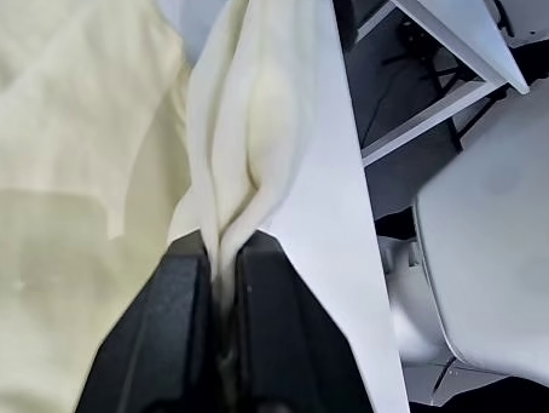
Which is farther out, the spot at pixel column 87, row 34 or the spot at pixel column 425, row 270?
spot at pixel column 425, row 270
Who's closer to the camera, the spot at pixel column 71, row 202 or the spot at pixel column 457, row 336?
spot at pixel column 71, row 202
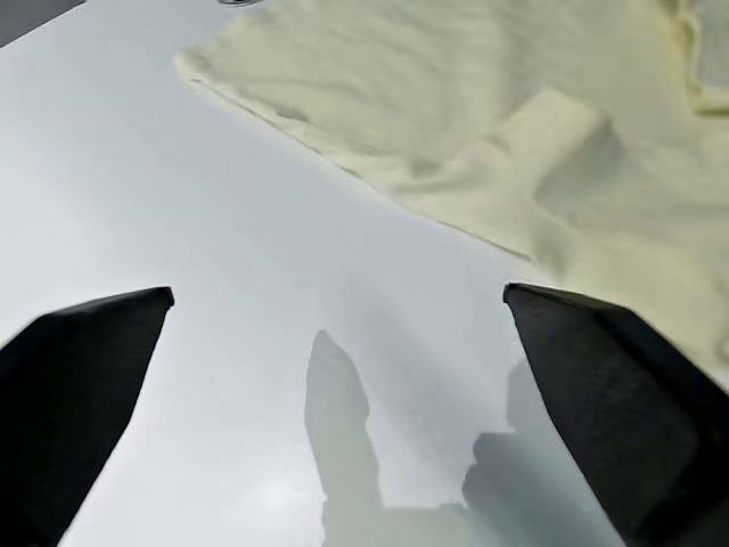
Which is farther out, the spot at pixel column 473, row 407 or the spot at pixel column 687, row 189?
spot at pixel column 687, row 189
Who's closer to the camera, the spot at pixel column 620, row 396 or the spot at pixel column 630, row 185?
spot at pixel column 620, row 396
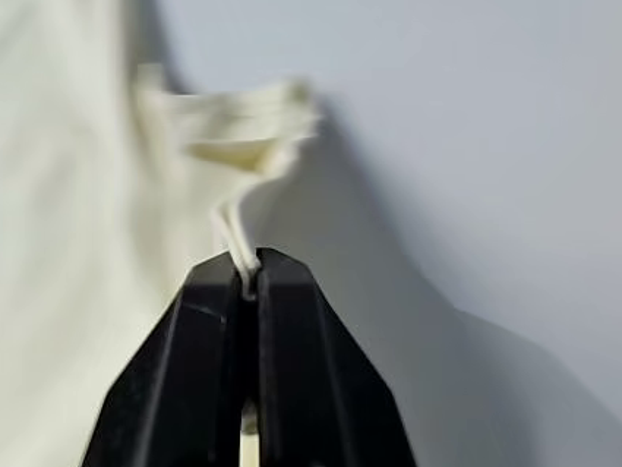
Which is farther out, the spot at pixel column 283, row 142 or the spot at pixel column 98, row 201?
spot at pixel column 98, row 201
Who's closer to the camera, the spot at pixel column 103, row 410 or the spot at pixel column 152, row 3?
spot at pixel column 103, row 410
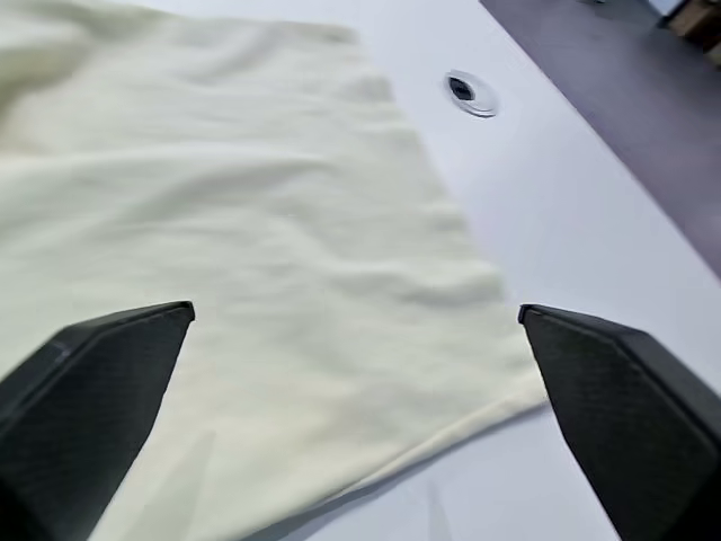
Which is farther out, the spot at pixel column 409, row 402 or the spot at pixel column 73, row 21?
spot at pixel column 73, row 21
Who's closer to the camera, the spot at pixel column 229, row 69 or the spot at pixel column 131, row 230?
spot at pixel column 131, row 230
